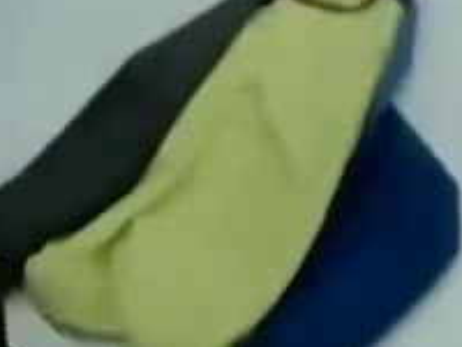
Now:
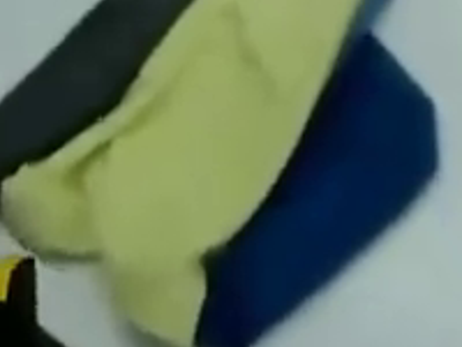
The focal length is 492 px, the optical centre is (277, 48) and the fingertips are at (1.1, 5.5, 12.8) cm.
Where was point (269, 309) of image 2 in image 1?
out of view
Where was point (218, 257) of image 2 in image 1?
[244, 344]
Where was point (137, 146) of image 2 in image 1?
[160, 227]
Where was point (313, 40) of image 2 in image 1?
[333, 114]
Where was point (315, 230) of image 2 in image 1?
[340, 315]
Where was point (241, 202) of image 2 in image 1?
[265, 289]
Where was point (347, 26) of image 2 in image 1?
[368, 99]
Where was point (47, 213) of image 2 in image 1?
[72, 292]
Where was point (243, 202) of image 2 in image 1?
[268, 289]
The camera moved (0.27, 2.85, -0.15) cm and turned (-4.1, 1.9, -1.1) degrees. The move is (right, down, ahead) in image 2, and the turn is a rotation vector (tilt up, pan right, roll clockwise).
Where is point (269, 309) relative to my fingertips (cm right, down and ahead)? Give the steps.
In image 1: out of view, so can't triangulate
Estimated depth: about 20.5 cm
Right of the camera: about -0.4 cm
Down from the camera: about 12.1 cm
Offset = (right, down, depth) - fingertips = (-0.4, 12.1, 20.5) - (1.1, 5.5, 12.8) = (-1.5, 6.6, 7.7) cm
If I closed now, would that point be between the fingertips? no
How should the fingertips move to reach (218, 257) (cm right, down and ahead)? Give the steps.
In image 1: (244, 344)
Lens distortion: too large to triangulate
Estimated depth: about 22.1 cm
Right of the camera: about -2.9 cm
Down from the camera: about 10.1 cm
Offset = (right, down, depth) - fingertips = (-2.9, 10.1, 22.1) - (1.1, 5.5, 12.8) = (-4.0, 4.6, 9.3) cm
If I closed now, would that point be between the fingertips? no
